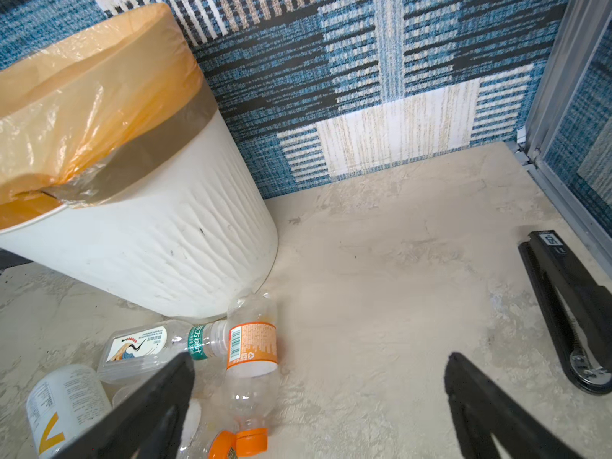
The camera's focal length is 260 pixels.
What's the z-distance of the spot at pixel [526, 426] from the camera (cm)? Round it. Estimated at 6 centimeters.
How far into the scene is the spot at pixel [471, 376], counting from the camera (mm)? It's about 79 millimeters away.
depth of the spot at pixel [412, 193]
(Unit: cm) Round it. I'd estimate 41 centimeters.
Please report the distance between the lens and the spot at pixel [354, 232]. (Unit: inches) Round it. Estimated at 16 inches.
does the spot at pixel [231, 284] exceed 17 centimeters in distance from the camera yep
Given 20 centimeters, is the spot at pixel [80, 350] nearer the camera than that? nope
